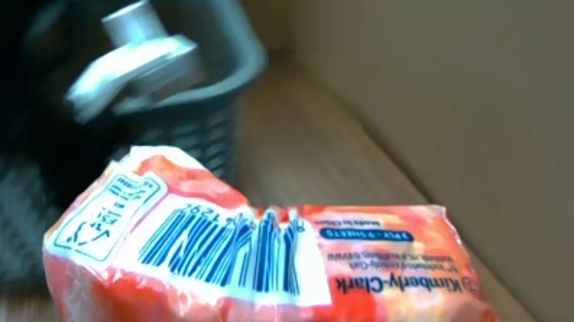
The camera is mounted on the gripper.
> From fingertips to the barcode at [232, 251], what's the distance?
Roughly 3.3 centimeters
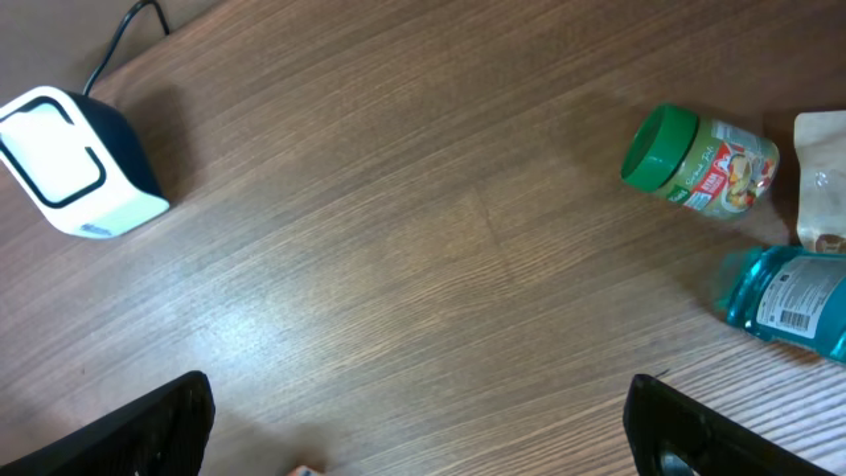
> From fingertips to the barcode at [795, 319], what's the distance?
Roughly 31.7 centimeters
